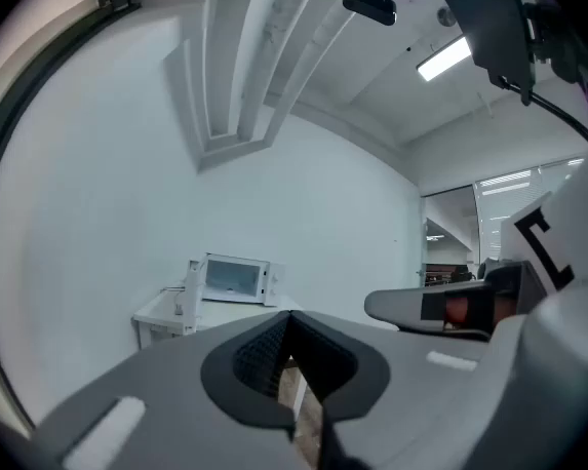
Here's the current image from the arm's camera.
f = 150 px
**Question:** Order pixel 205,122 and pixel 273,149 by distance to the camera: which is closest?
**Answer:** pixel 205,122

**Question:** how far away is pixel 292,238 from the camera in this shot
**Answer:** approximately 123.5 centimetres

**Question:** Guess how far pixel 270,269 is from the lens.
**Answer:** approximately 81.6 centimetres

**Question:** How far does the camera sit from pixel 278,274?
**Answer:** approximately 82.4 centimetres

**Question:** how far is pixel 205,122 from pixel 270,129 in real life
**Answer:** approximately 47.5 centimetres

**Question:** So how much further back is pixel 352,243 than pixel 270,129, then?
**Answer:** approximately 40.1 centimetres

